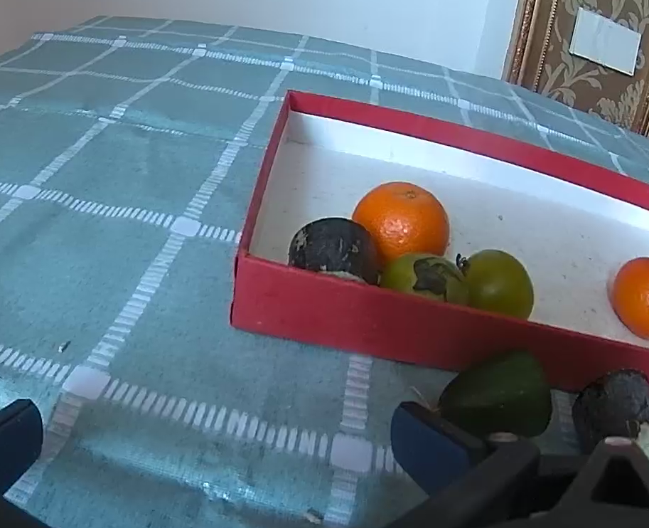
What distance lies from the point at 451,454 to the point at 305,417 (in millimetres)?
68

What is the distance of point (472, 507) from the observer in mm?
76

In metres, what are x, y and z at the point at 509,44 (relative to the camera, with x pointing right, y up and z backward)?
(0.328, 0.366, -0.813)

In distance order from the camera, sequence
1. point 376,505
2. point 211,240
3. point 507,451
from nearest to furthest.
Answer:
point 507,451 → point 376,505 → point 211,240

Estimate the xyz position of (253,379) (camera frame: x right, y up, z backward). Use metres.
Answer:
(-0.024, -0.039, -0.177)

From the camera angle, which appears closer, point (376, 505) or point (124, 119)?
point (376, 505)

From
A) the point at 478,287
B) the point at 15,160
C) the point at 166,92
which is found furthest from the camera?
the point at 166,92

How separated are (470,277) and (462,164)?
15.8cm

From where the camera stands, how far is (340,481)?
150mm

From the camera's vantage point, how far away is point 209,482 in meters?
0.141

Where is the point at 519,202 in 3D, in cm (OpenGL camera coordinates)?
(13.0, 4.0, -33.2)

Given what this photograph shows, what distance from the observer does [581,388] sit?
0.639ft

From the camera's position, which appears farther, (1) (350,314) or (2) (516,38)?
(2) (516,38)

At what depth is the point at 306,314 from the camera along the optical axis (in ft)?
0.602

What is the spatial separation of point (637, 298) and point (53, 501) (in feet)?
0.872

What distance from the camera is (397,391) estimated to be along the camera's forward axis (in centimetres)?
18.6

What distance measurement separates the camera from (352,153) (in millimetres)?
336

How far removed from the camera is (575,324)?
0.241 m

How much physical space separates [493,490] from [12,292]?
18.5 centimetres

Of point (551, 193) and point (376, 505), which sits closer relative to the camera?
point (376, 505)

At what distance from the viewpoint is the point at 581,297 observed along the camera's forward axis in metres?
0.262

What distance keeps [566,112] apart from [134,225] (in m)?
0.575

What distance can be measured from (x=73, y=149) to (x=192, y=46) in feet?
0.857
